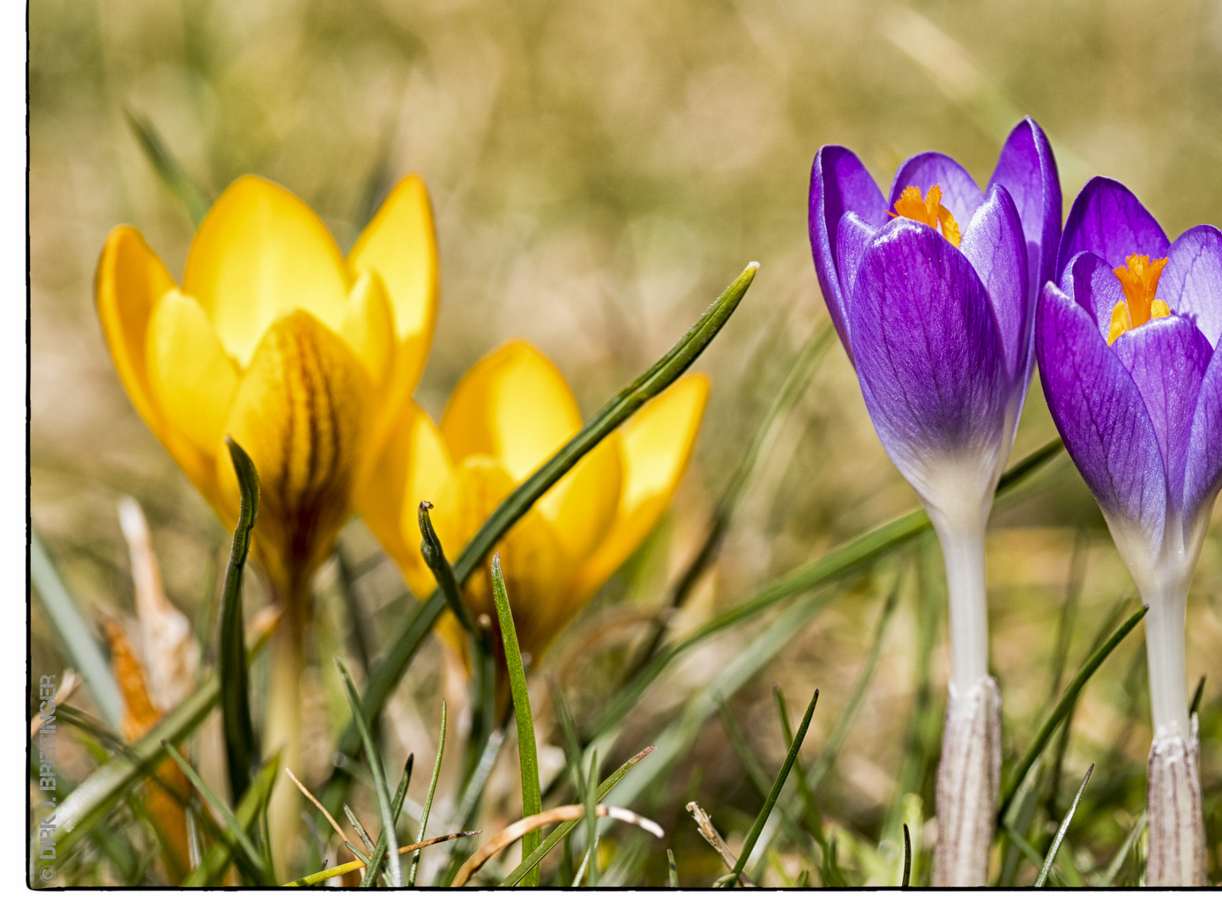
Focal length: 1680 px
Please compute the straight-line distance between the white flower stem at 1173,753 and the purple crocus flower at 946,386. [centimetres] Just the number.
4.9
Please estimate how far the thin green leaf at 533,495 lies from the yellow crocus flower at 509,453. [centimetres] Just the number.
3.5
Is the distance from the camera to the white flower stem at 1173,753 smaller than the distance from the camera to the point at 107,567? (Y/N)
Y
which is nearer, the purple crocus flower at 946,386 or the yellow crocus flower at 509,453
purple crocus flower
